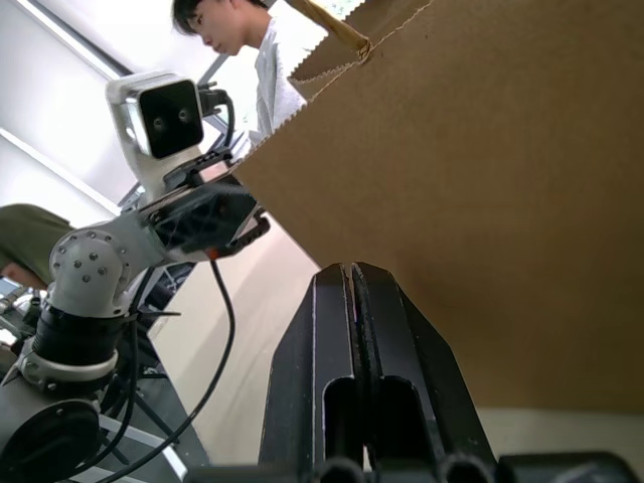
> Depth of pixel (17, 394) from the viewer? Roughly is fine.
Roughly 27 centimeters
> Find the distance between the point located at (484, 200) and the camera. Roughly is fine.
Roughly 9 centimeters
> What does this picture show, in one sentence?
A black gripper points toward a large piece of brown cardboard, with a white and black robot arm to the left and people in the background.
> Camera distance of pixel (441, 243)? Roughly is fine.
Roughly 10 centimeters
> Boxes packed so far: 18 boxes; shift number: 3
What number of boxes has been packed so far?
18 boxes
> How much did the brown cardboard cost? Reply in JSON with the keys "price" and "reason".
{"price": null, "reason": "The photo can't show what the cardboard cost."}
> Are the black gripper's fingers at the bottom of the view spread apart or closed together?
The fingers are closed together.
